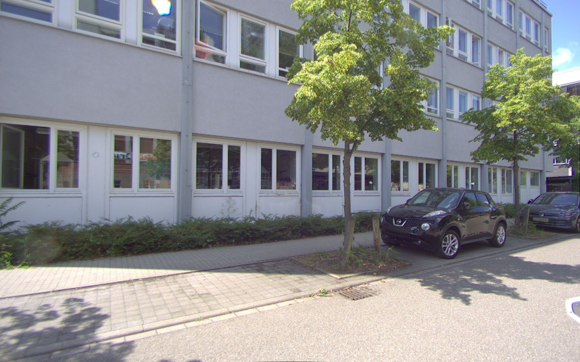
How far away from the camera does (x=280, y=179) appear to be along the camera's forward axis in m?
13.1

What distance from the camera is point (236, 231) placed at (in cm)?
797

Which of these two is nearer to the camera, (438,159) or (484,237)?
(484,237)

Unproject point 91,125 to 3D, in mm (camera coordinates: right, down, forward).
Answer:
(-5500, -1508, 8146)

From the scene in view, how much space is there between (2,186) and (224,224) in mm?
5496

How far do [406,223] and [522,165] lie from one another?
2147 centimetres

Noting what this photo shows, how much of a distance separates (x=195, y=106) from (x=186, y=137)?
105 cm

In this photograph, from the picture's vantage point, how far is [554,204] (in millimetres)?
11178

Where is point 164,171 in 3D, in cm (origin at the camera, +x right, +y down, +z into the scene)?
(-435, -37, 1012)

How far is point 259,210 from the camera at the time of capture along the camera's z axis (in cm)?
1082

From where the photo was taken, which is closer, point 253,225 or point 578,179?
point 253,225

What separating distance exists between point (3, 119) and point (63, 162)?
3.19 meters

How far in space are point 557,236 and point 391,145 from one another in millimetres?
7039

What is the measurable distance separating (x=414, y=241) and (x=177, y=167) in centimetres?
713

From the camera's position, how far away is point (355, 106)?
16.1ft

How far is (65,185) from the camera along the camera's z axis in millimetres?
9028

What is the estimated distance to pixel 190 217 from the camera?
370 inches

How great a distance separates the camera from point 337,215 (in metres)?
10.9

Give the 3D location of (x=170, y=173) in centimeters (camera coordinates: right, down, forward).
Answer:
(-376, -29, 919)

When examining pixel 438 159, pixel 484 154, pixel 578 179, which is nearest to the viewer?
pixel 484 154

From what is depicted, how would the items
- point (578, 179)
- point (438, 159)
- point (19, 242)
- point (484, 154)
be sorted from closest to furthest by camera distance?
point (19, 242), point (484, 154), point (438, 159), point (578, 179)

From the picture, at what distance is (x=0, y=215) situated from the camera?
7123 mm

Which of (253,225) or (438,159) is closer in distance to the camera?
(253,225)
